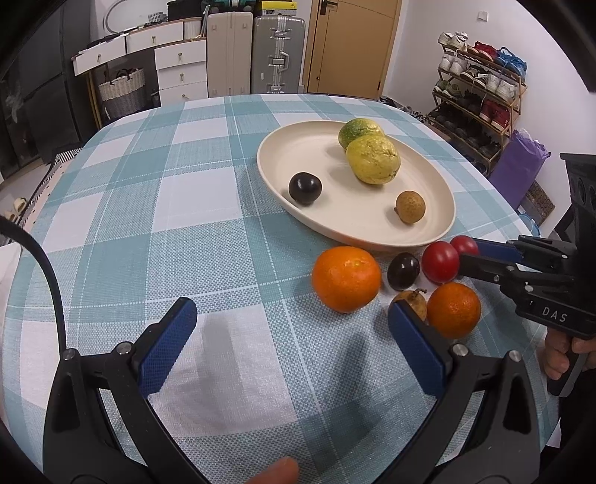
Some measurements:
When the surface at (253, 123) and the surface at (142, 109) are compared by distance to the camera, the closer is the surface at (253, 123).
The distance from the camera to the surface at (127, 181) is 19.9 cm.
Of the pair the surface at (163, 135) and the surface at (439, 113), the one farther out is the surface at (439, 113).
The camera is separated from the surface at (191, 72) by 113.0 cm.
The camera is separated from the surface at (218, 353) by 11.1 cm.
